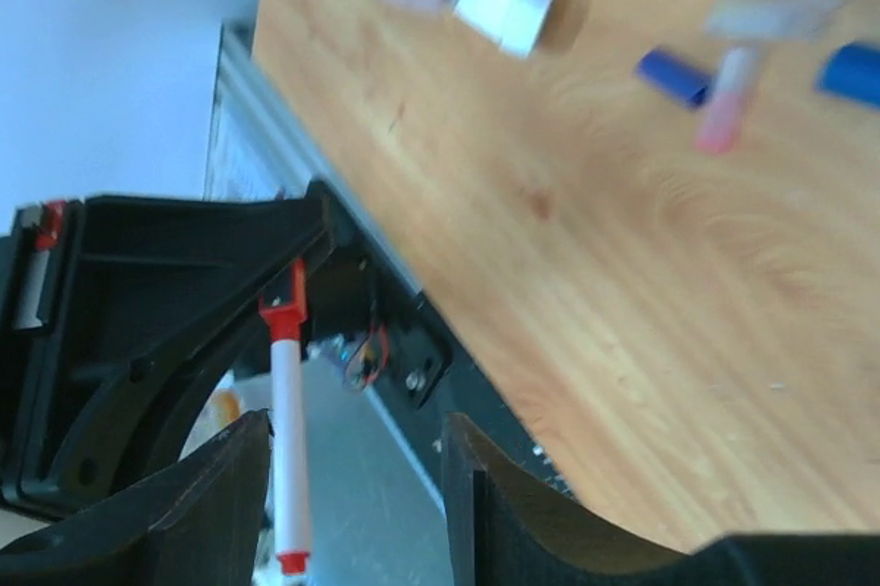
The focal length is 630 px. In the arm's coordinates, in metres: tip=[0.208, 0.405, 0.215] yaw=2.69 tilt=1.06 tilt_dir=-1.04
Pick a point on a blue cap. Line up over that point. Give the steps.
Blue cap: pixel (868, 75)
Going straight down, the gripper lands at: (771, 290)
Offset right in the picture: about 0.022 m
Offset up in the picture: about 0.078 m
Picture right, in the arm's axes = (cos(yaw), sin(yaw)) = (cos(2.69), sin(2.69)) = (-0.900, 0.436)
Picture up, in the arm's axes = (-sin(yaw), cos(yaw)) = (-0.436, -0.900)
Move = offset right * picture right + offset up * picture up = 0.022 * (-0.900, 0.436) + 0.078 * (-0.436, -0.900) = (-0.054, -0.061) m
New position = tip + move = (0.208, 0.405) + (-0.054, -0.061) = (0.154, 0.344) m
Distance to move = sqrt((-0.054)^2 + (-0.061)^2) = 0.081 m
Lined up before the move (within 0.02 m)? 0.081 >= 0.02, so no
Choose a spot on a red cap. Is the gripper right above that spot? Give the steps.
Red cap: pixel (293, 561)
Going straight down, the gripper lands at: (771, 290)
Offset right in the picture: about -0.016 m
Offset up in the picture: about -0.049 m
Picture right, in the arm's axes = (cos(yaw), sin(yaw)) = (cos(2.69), sin(2.69)) = (-0.900, 0.436)
Picture up, in the arm's axes = (-sin(yaw), cos(yaw)) = (-0.436, -0.900)
Move = offset right * picture right + offset up * picture up = -0.016 * (-0.900, 0.436) + (-0.049) * (-0.436, -0.900) = (0.036, 0.037) m
New position = tip + move = (0.208, 0.405) + (0.036, 0.037) = (0.244, 0.442) m
Distance to move = sqrt(0.036^2 + 0.037^2) = 0.052 m
Lined up (within 0.02 m)? 0.052 >= 0.02, so no
